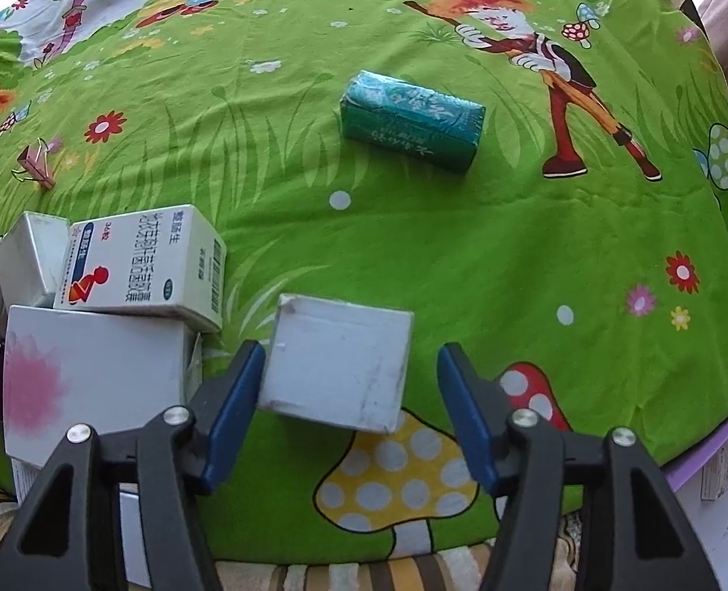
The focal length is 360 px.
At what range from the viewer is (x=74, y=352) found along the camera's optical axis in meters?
0.099

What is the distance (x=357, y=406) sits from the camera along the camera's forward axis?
10.6 cm

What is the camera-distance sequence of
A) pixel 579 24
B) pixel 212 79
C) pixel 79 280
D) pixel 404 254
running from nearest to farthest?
pixel 79 280, pixel 404 254, pixel 212 79, pixel 579 24

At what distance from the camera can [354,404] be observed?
106 millimetres

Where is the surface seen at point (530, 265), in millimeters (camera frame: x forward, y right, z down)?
(156, 79, -13)

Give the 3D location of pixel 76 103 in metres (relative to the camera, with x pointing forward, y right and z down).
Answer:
(0.194, -0.245, -0.154)

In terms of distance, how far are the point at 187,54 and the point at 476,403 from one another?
297 mm

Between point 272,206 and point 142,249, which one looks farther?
point 272,206

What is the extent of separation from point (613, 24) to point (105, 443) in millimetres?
441

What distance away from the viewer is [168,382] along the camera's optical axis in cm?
10.6

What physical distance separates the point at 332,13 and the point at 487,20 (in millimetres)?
135

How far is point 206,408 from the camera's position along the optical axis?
8.1 centimetres

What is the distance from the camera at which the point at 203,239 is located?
0.413ft

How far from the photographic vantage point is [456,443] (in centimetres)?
13.3

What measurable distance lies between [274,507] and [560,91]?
0.303m

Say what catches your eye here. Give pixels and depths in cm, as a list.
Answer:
- small white box (339, 365): 10.9 cm
- bench (463, 252): 15.7 cm

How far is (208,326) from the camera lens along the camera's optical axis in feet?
0.435

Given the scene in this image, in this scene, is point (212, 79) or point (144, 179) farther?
point (212, 79)
